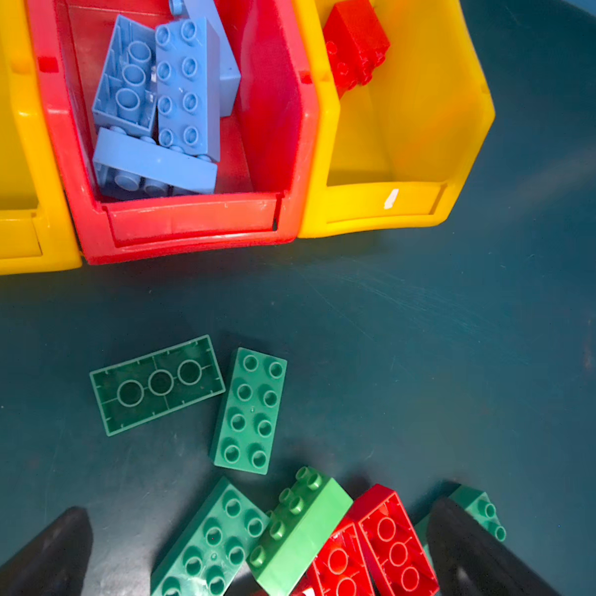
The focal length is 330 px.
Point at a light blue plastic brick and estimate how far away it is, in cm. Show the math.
Pixel: (187, 40)
Opposite edges: (157, 90), (218, 89)
Size in the image = sqrt((218 - 157)^2 + (90 - 89)^2) = 61 px
Physical size ≈ 3.4 cm
Depth = focal length * physical size / size in the image = 330 * 3.4 / 61 = 18.4 cm
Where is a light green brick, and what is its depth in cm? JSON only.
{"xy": [309, 512], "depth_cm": 18.2}
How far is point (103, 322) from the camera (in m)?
0.194
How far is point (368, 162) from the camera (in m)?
0.260
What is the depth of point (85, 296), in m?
0.193
